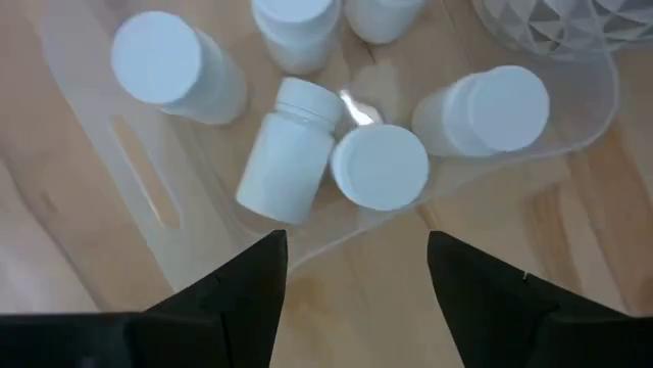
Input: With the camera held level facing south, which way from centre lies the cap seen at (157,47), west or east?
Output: east
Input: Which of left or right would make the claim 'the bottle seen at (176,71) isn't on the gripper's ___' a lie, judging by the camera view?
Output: left
